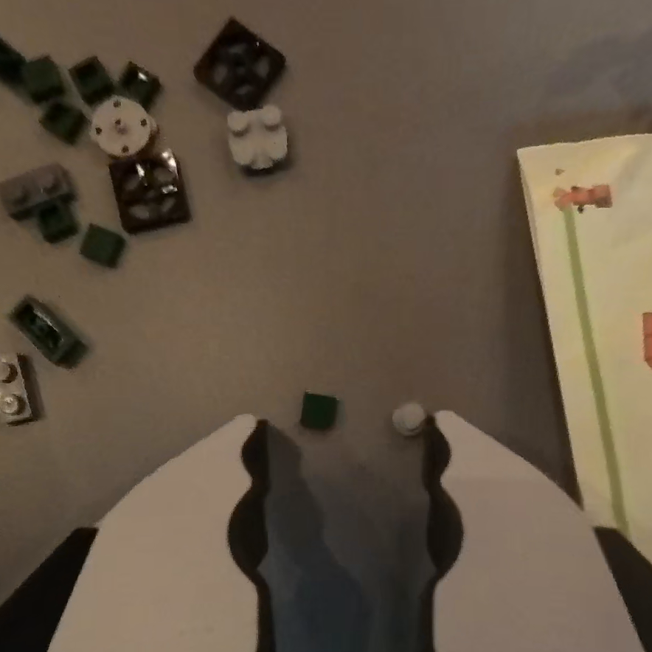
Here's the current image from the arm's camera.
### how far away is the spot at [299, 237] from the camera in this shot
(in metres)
0.157 metres.

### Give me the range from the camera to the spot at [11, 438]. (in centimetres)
14.8 centimetres.

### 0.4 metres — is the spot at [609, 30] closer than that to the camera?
Yes.

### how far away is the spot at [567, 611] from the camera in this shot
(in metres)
0.071 metres.

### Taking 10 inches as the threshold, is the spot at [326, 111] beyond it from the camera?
No.

